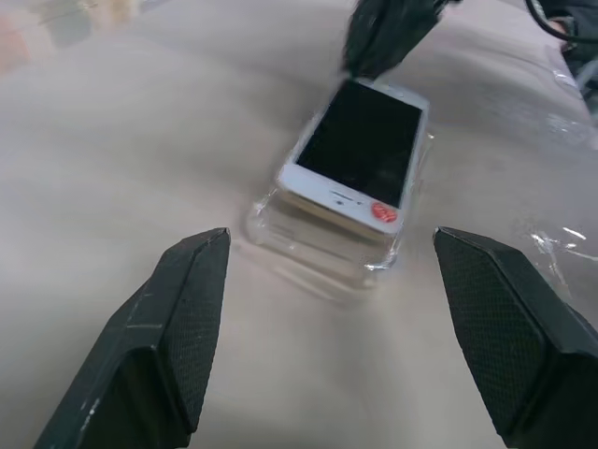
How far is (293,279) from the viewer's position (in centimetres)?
13.1

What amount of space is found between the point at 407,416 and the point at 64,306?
0.104m

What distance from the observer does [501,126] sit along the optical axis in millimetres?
240

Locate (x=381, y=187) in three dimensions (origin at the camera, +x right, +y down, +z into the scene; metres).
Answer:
(0.035, -0.016, 0.155)

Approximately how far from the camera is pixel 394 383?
0.109 metres

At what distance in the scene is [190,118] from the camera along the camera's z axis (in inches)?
7.29

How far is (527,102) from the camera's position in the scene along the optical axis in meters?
0.276

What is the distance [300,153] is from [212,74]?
100mm

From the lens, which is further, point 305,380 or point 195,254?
point 305,380

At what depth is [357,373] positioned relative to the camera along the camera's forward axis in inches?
4.33

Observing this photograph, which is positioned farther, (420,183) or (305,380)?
(420,183)

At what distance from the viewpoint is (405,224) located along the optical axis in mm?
161

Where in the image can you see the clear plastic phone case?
(313,238)

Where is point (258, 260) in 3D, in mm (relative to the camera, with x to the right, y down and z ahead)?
(-15, 13, 134)

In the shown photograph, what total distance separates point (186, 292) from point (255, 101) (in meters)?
0.161

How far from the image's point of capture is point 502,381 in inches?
2.67

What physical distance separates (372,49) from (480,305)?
122mm

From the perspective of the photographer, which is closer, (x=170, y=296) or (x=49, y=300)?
(x=170, y=296)
